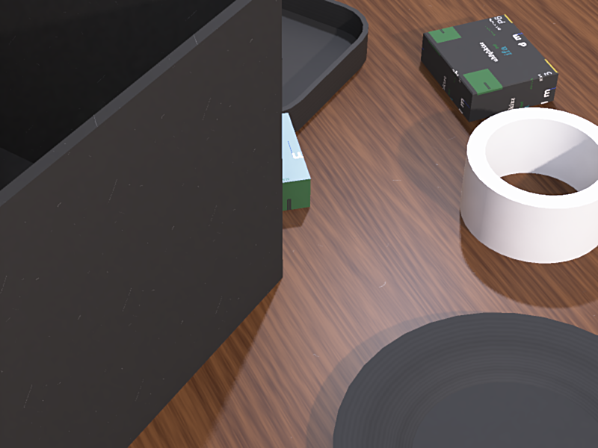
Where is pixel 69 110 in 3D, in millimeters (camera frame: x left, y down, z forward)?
(147, -73, 766)

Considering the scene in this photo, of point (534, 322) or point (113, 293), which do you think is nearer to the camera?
point (113, 293)

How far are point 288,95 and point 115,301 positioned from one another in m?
0.34

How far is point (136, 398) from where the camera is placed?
25.50 inches

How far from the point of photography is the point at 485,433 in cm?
66.5

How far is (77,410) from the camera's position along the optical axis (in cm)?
59.7

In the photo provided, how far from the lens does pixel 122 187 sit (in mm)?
552

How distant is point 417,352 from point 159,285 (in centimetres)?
16.5

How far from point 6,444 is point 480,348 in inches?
11.15

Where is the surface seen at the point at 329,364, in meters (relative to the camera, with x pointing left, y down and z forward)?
(-0.018, 0.082, 0.705)

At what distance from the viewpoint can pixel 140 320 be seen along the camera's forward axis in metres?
0.62

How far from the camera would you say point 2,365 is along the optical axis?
525 millimetres

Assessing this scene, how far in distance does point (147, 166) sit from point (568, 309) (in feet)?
1.00

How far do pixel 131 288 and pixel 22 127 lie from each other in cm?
25.5

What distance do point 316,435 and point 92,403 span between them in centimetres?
13.2

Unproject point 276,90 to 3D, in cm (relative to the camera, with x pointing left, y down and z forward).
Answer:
(1.2, -7.2, 64.8)

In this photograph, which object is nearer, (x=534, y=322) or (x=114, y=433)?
(x=114, y=433)

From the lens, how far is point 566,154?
80.7 cm

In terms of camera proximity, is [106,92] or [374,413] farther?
[106,92]

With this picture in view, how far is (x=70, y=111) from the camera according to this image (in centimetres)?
76.6

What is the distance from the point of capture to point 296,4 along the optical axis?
0.95 metres

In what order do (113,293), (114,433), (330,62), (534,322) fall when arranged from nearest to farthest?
(113,293) < (114,433) < (534,322) < (330,62)

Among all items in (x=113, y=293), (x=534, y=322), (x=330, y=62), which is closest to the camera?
(x=113, y=293)
